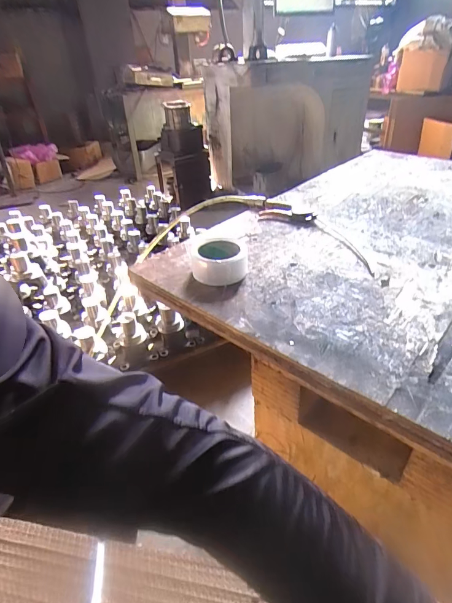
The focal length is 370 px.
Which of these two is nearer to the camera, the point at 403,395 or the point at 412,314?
the point at 403,395

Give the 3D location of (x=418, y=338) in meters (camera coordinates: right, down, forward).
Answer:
(0.263, 0.050, 0.502)

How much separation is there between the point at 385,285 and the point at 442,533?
35.0cm

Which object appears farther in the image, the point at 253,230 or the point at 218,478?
the point at 253,230

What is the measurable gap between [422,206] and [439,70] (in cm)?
181.9

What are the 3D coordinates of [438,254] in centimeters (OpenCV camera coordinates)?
(38.9, -8.6, 67.1)

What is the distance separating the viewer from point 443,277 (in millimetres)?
616

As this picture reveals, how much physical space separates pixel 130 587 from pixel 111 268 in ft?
3.765

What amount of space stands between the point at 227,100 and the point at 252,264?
1.671 m

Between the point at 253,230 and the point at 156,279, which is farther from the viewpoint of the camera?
the point at 253,230

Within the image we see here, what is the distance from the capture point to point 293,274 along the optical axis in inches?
25.69

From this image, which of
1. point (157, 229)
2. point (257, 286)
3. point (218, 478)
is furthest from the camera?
point (157, 229)

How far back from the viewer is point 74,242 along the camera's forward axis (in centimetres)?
149.8

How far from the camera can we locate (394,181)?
39.55 inches

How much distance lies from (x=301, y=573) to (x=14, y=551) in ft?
0.919

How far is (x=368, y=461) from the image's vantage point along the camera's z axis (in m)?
0.494

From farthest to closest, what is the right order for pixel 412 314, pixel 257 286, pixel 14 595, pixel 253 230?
1. pixel 253 230
2. pixel 257 286
3. pixel 412 314
4. pixel 14 595

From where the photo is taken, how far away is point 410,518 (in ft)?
1.553

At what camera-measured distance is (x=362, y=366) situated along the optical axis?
0.467 m

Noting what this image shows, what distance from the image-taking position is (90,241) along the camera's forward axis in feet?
5.516

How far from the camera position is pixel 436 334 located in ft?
1.659

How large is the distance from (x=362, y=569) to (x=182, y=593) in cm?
17.2

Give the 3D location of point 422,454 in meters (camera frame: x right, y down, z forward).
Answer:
(0.222, 0.173, 0.416)
